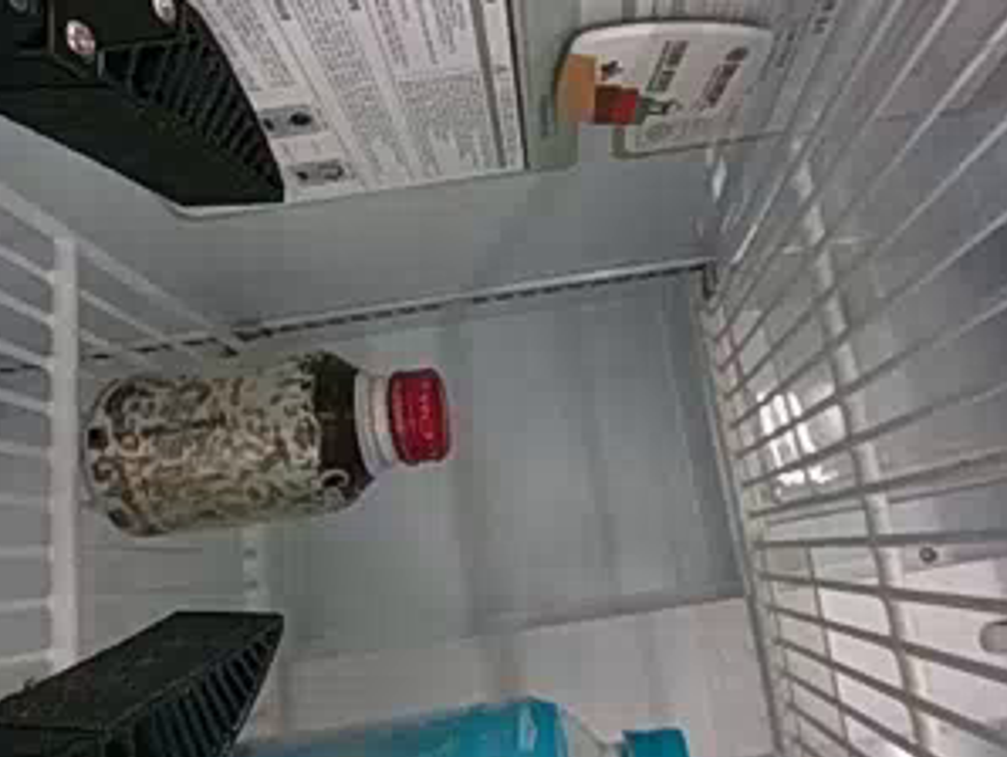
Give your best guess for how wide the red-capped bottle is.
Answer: 5.5 cm
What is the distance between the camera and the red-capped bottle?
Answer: 26.4 cm
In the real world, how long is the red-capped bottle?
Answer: 12.9 cm
